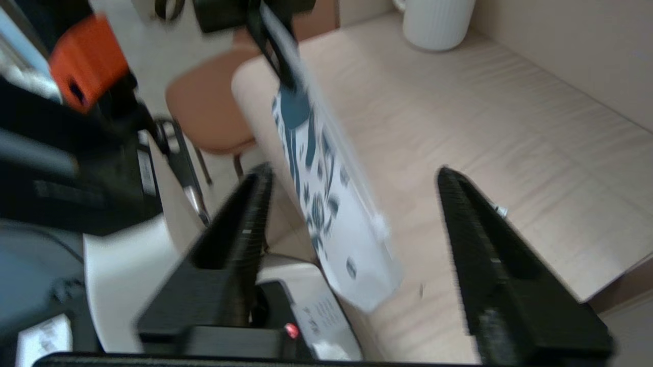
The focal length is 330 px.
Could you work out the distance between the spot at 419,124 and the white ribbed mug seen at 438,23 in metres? 0.154 m.
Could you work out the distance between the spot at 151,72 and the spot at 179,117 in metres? 1.408 m.
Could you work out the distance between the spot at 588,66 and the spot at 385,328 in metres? 0.386 m.
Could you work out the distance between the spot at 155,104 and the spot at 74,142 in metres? 1.819 m.
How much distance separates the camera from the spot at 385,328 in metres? 0.268 m.
